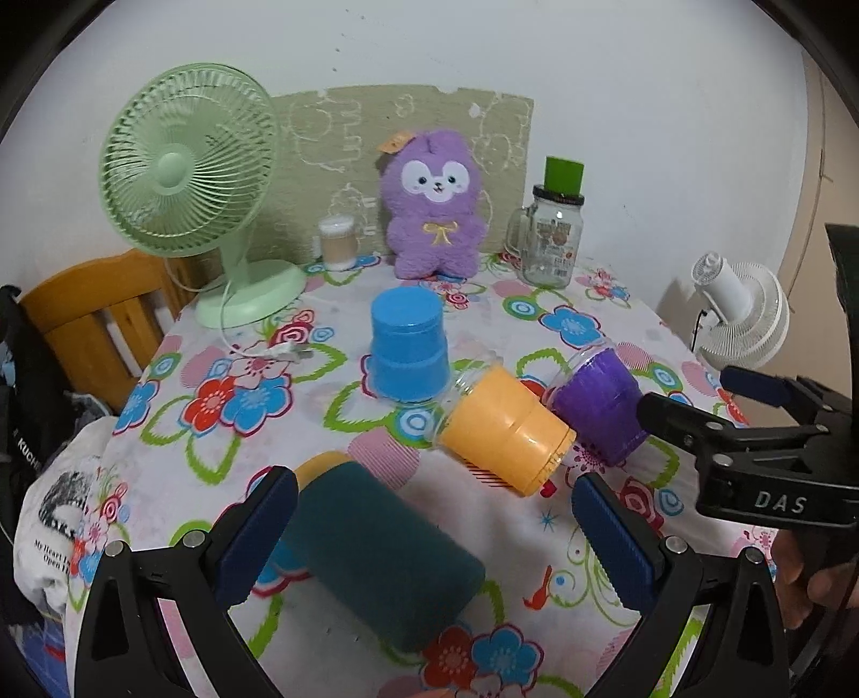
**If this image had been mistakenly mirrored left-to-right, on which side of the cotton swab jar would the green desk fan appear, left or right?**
right

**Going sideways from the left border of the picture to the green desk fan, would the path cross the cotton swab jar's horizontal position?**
no

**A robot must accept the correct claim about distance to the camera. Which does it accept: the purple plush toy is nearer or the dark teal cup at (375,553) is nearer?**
the dark teal cup is nearer

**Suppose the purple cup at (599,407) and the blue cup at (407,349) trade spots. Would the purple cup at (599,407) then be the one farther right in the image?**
no

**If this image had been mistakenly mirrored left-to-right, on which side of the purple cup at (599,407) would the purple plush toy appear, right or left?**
right

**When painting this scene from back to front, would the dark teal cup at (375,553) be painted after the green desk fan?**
yes

